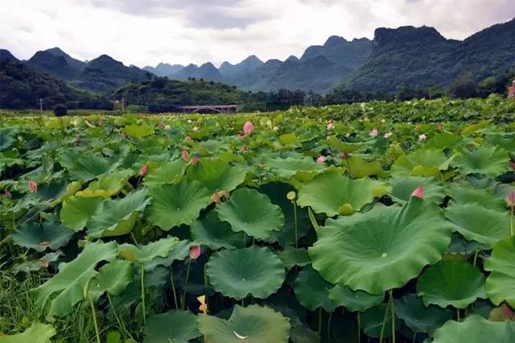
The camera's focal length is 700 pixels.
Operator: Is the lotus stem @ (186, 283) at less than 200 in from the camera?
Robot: yes
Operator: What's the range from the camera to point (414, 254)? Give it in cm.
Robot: 304.5 cm
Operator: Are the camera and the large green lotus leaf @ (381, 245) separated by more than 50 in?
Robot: yes
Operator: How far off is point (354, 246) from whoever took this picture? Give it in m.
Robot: 3.076 m
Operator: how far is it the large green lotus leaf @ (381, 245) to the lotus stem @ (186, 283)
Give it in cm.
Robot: 87.9 cm
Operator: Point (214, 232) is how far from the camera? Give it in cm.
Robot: 316.6 cm
